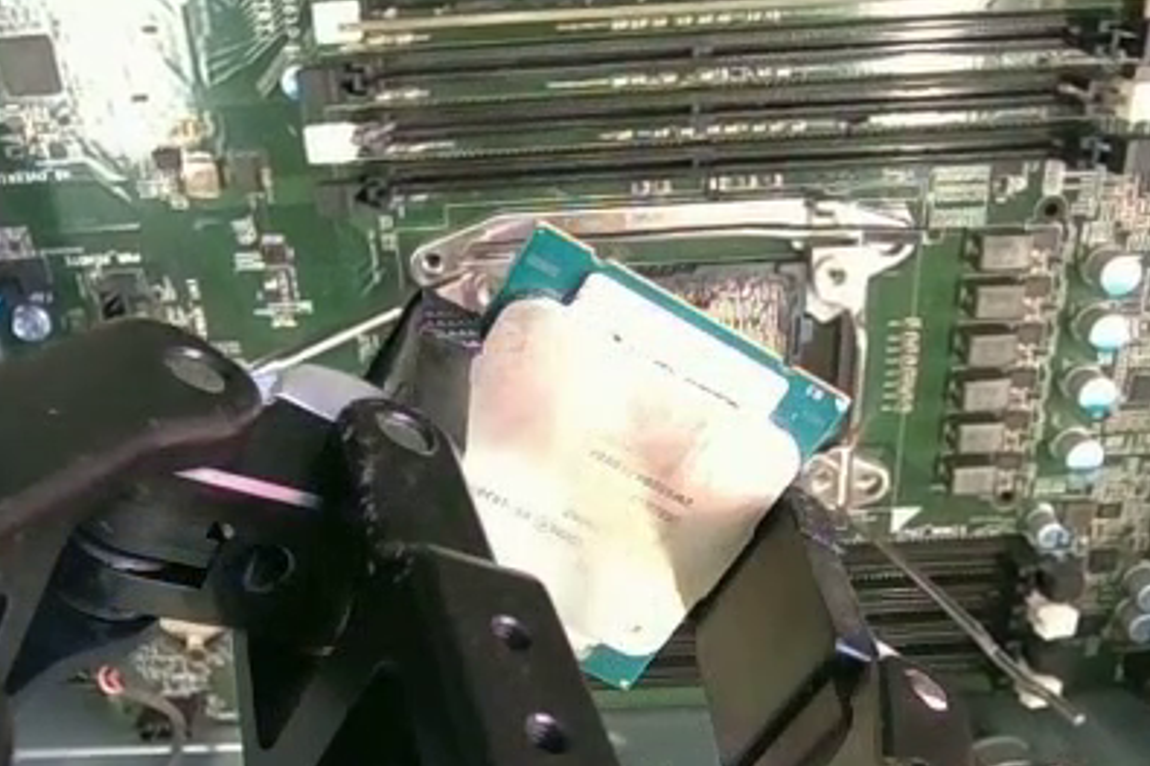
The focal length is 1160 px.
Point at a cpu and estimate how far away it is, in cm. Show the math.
Pixel: (636, 479)
Edges: (481, 340), (737, 552)
Span in the image = sqrt((737 - 481)^2 + (552 - 340)^2) = 332 px
True span ≈ 4.4 cm
Depth = focal length * true span / span in the image = 1160 * 4.4 / 332 = 15.4 cm
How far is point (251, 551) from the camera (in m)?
0.110
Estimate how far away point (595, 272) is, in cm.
13.8
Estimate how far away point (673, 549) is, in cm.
15.4
